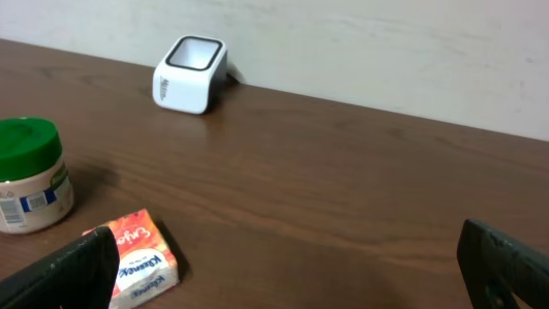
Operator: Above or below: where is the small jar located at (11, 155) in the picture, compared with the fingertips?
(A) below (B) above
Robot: B
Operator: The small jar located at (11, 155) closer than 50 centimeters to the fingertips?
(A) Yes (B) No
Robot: A
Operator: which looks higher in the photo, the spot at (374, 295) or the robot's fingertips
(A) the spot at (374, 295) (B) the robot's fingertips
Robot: B
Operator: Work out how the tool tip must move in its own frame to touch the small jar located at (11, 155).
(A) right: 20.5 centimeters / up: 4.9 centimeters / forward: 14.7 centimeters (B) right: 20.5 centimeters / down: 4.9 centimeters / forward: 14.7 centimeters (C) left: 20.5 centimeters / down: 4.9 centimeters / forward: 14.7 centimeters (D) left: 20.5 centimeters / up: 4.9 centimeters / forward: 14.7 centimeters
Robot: C
